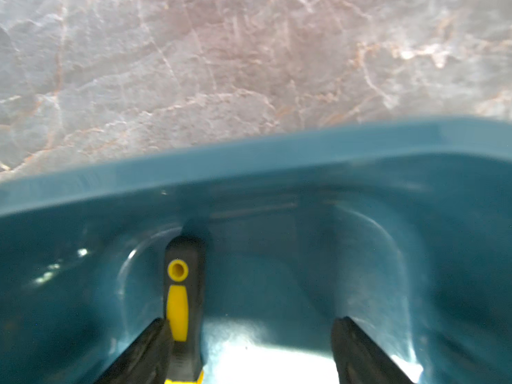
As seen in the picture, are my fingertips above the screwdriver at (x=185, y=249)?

no

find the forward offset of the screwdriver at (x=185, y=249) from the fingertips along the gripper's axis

1.1 centimetres

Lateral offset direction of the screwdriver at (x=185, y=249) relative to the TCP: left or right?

left

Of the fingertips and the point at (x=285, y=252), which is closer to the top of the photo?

the point at (x=285, y=252)

